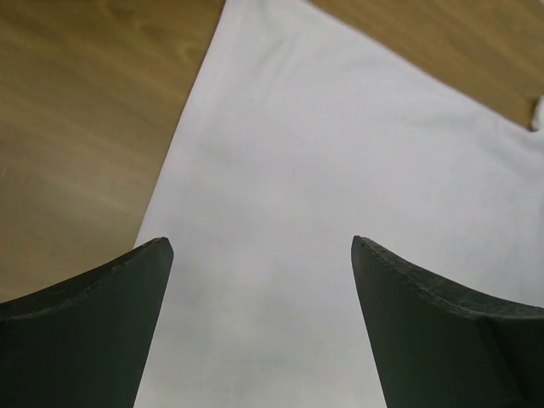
<question>Let me know the depth of the white cloth near (340,170). No need to be exact. If something is missing from the image, reply unknown.</question>
<answer>28 cm</answer>
